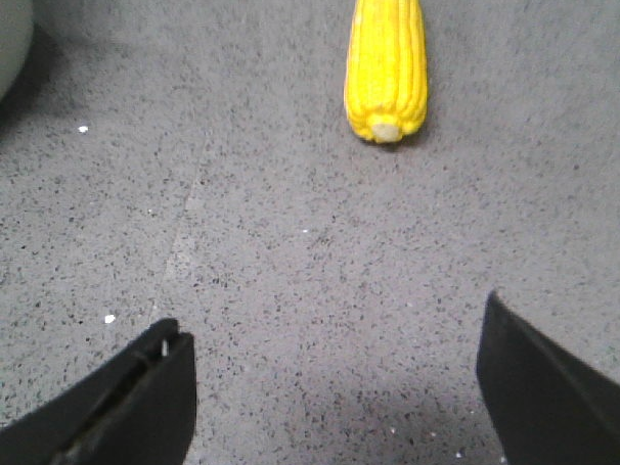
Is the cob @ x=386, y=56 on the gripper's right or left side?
Right
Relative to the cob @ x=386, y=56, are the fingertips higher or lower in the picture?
Lower
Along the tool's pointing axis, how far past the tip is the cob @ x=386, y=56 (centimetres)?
Approx. 22.6 cm
